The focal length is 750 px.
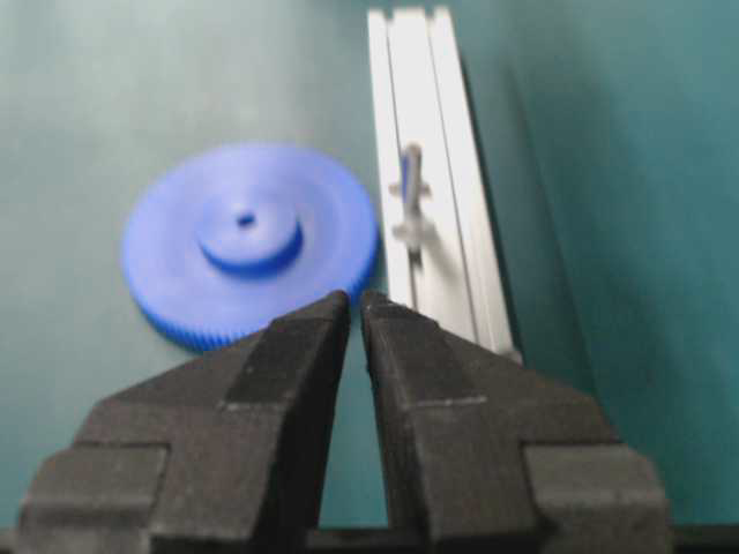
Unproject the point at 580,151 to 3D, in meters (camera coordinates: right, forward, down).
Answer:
(0.131, 0.459, -0.083)

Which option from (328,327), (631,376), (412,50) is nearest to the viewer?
(328,327)

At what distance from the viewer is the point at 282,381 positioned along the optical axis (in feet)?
0.322

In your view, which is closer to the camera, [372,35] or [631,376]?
[631,376]

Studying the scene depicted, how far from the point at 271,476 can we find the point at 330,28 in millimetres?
511

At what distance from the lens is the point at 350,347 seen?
388 mm

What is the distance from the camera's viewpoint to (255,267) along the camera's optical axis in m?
0.395

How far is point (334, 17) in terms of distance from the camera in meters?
0.555

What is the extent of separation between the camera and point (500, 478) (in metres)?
0.078

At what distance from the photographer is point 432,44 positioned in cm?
49.8

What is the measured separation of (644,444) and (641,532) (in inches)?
11.73

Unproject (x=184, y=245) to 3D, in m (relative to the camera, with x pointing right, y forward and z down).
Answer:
(-0.099, 0.412, -0.023)

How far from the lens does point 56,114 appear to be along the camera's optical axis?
0.505 metres

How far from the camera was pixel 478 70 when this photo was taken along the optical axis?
1.694ft

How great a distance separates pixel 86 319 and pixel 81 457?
1.140ft

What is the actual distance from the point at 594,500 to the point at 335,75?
47.1 centimetres

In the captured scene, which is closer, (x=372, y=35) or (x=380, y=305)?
(x=380, y=305)

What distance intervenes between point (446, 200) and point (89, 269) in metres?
0.205

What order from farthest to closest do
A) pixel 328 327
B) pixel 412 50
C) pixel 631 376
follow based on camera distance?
pixel 412 50
pixel 631 376
pixel 328 327

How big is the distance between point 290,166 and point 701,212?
236 millimetres

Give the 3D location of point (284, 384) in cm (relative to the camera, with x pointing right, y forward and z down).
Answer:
(-1.0, 9.7, 1.3)

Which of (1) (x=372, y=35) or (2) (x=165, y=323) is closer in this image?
(2) (x=165, y=323)

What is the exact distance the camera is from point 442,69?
18.94 inches
